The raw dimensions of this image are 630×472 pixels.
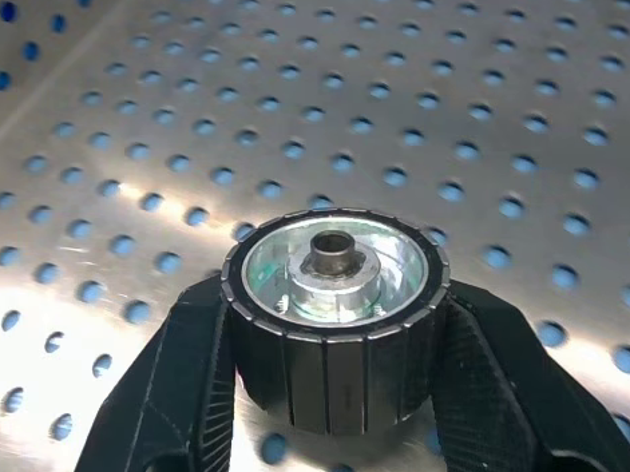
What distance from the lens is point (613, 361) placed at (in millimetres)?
126

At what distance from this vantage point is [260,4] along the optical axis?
0.672ft

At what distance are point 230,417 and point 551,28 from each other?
0.177m

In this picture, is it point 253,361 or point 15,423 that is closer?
point 253,361

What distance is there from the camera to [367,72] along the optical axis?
7.13 inches

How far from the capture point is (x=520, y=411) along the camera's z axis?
0.064 meters

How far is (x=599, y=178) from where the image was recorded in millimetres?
153

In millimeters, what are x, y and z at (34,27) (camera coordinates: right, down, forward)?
(-96, -71, 171)

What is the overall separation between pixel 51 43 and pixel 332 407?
0.533 feet

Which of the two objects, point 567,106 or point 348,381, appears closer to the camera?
point 348,381

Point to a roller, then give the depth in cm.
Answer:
[332,300], 8.4 cm

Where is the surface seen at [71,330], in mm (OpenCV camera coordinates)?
(-63, 25, 132)

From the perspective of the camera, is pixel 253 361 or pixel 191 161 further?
pixel 191 161

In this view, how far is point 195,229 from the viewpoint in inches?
5.87

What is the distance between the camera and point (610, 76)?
175 millimetres

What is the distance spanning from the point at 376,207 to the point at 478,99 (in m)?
0.053

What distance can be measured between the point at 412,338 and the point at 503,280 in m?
0.066

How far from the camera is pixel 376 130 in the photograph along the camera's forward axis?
16.7 centimetres
